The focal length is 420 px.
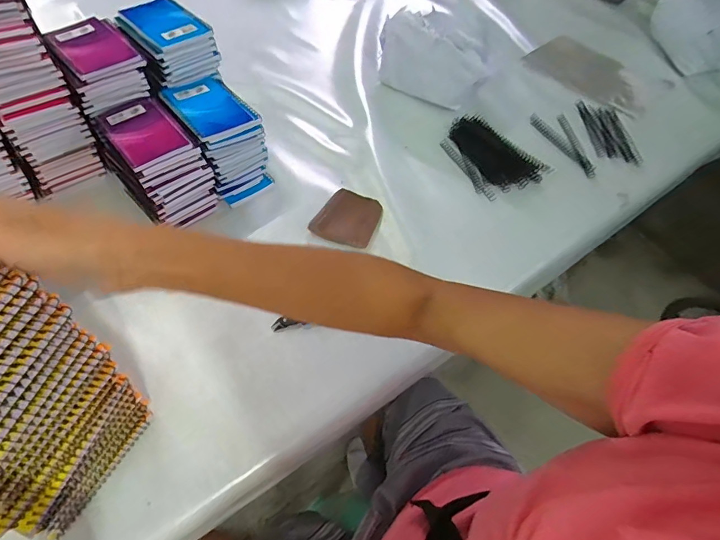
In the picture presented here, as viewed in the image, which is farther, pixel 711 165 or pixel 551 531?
pixel 711 165

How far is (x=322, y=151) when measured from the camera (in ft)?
2.348

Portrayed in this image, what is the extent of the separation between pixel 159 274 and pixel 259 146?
425 millimetres

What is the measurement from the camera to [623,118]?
2.802 feet

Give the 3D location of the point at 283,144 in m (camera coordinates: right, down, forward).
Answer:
(-0.140, -0.227, 0.743)

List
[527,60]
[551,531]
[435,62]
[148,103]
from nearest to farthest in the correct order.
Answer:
[551,531] < [148,103] < [435,62] < [527,60]

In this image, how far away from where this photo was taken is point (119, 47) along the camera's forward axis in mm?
554

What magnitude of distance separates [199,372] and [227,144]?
31.8cm

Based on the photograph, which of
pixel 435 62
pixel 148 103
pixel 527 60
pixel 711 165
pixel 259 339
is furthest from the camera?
pixel 711 165

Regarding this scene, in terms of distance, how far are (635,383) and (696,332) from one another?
0.039 meters

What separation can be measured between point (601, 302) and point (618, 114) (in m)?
1.003

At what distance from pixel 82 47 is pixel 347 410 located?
0.612 metres

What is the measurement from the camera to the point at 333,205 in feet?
2.050

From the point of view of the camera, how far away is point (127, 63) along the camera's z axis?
1.793ft

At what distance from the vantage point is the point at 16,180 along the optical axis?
22.28 inches

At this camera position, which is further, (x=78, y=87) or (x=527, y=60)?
(x=527, y=60)

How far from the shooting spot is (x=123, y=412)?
389 mm

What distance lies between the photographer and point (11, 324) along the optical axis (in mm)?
254

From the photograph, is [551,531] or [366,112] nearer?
[551,531]

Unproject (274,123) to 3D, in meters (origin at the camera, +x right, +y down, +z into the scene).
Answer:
(-0.165, -0.278, 0.778)

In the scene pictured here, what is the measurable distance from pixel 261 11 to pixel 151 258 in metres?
1.045

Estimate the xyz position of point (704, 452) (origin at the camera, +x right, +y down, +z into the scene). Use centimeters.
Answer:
(15.4, 8.3, 19.8)

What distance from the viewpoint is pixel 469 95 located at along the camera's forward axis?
781 mm
